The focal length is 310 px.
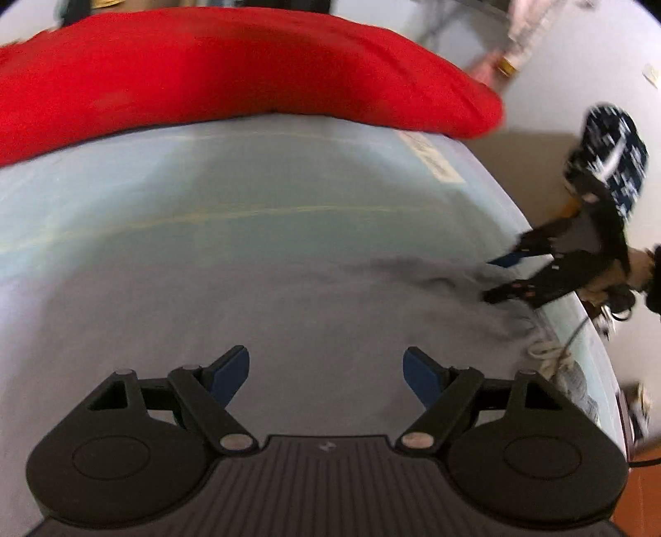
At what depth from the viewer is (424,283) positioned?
302 mm

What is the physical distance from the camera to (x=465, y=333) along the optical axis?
0.284 meters

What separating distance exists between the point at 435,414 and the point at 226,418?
5.7 centimetres

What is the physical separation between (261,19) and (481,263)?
0.571 metres

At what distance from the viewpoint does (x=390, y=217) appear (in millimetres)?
354

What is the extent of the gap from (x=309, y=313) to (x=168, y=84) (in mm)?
325

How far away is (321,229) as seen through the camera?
11.98 inches

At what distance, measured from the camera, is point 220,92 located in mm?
333

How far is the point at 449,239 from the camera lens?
375 millimetres

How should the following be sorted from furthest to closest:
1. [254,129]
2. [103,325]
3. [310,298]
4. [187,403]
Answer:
[254,129]
[310,298]
[103,325]
[187,403]

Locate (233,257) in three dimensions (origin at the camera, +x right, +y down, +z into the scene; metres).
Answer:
(-0.082, -0.018, 0.252)

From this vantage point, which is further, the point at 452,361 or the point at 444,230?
the point at 444,230

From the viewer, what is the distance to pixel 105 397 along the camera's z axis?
0.075 meters

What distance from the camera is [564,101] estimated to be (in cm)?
100.9

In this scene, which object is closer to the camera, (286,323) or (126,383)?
(126,383)

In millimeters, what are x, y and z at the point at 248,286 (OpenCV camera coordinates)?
(-65, 7, 241)

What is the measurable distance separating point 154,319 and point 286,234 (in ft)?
0.468

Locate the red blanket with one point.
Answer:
(206, 74)
